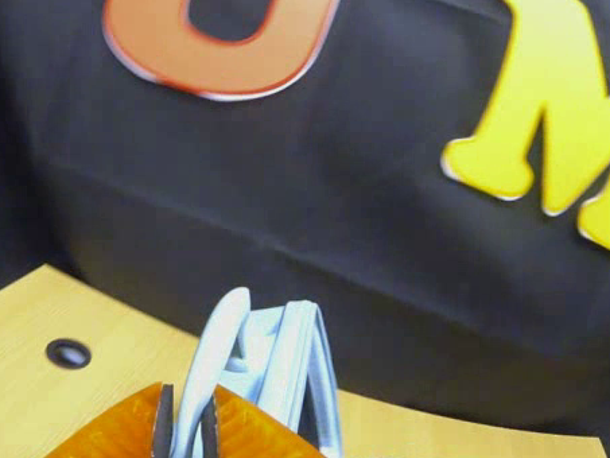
1. I'd like the distance from the camera to the point at (190, 107). In inches, please. Reply in plain English.
Maybe 17.2 inches.
2. Let me know the depth of the point at (154, 81). In inches, please. Reply in plain English.
I'd estimate 16.8 inches.
3. Is the point at (154, 419) at a shallower depth than the point at (121, 313)? Reply YES or NO.
YES
